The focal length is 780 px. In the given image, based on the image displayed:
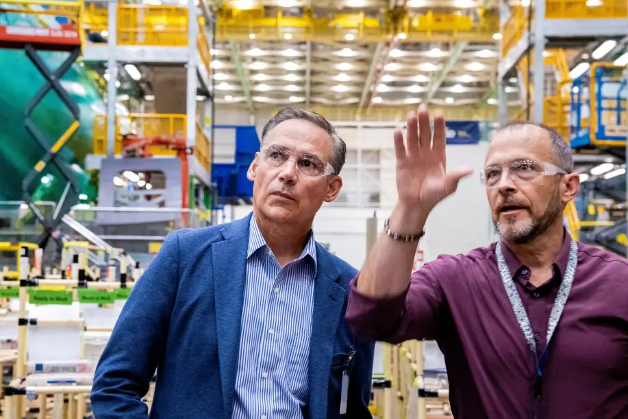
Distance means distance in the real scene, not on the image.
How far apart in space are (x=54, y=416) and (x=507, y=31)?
48.8 feet

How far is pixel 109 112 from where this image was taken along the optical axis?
59.6 ft

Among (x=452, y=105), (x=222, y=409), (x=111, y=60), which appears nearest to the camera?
(x=222, y=409)

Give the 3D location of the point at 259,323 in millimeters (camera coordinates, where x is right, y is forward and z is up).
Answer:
(-155, 2239, -326)

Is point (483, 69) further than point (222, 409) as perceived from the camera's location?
Yes

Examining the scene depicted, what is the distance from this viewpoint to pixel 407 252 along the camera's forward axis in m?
1.90

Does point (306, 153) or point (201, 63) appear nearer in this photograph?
point (306, 153)

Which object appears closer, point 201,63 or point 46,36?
point 46,36

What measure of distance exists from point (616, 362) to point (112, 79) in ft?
56.7

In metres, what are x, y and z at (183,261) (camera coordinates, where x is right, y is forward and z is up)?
(-0.38, 2.27, -0.15)

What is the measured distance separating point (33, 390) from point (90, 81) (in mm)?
21516

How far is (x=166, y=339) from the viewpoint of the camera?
2234mm

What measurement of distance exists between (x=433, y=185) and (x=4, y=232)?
16.8 metres

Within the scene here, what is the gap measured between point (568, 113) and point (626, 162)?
376 centimetres

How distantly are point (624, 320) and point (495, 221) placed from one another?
0.45 metres

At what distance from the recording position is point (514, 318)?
7.07 feet

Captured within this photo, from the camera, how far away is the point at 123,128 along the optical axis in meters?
22.1

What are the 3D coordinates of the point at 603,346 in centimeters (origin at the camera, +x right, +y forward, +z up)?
(76, 210, -36)

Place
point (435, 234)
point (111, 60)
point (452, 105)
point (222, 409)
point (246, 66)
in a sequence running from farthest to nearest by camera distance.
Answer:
point (452, 105)
point (246, 66)
point (435, 234)
point (111, 60)
point (222, 409)

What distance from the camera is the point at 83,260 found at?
6.63 metres

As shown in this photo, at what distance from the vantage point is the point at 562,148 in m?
2.33

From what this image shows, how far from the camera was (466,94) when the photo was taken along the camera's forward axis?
131 feet

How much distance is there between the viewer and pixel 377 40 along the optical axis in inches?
1068
